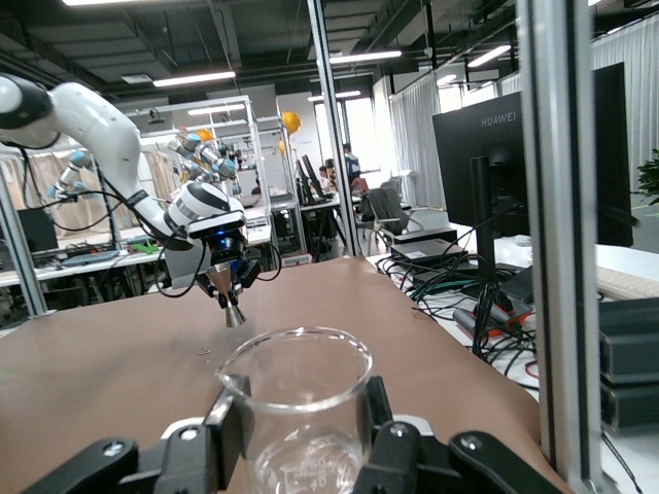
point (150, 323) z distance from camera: 1.10 meters
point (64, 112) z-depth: 0.79 meters
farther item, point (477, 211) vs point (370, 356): Point (477, 211)
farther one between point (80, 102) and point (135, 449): Point (80, 102)
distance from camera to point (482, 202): 0.90 meters
